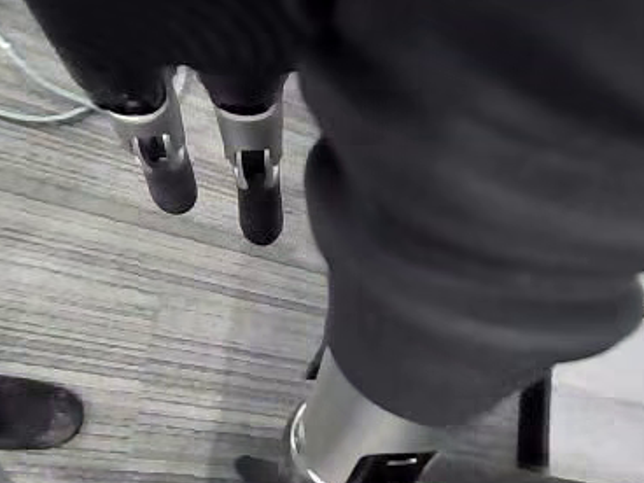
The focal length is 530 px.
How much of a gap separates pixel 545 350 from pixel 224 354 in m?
0.595

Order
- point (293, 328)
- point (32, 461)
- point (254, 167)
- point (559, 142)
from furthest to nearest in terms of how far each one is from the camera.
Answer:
1. point (293, 328)
2. point (32, 461)
3. point (254, 167)
4. point (559, 142)

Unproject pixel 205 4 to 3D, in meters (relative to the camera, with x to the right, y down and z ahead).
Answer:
(-0.014, -0.029, 0.069)

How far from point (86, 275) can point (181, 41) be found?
0.569 m

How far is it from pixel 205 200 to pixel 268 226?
48.6 cm

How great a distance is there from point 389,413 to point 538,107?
0.044 meters

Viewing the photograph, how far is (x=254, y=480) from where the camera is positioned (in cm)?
59.8

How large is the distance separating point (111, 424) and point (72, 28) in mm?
568

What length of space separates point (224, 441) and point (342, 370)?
0.581 meters

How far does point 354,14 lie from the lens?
0.051 meters

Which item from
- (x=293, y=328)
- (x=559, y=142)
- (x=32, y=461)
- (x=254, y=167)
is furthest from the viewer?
(x=293, y=328)

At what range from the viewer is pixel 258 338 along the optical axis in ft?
2.111

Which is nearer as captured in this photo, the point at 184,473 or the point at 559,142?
the point at 559,142

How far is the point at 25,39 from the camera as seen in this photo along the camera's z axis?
0.625m

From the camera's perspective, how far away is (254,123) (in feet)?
0.432

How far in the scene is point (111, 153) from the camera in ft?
2.073

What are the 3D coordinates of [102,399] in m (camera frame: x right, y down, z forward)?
(-0.240, 0.174, 0.558)

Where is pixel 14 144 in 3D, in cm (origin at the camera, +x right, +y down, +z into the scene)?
(-33.5, -10.3, 59.2)

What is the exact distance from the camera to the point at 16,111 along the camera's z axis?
60.2 cm

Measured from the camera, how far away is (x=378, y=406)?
0.231 ft

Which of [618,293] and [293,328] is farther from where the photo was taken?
[293,328]

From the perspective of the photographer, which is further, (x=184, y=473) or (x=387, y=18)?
(x=184, y=473)

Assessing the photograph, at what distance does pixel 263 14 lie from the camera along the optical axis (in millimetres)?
72
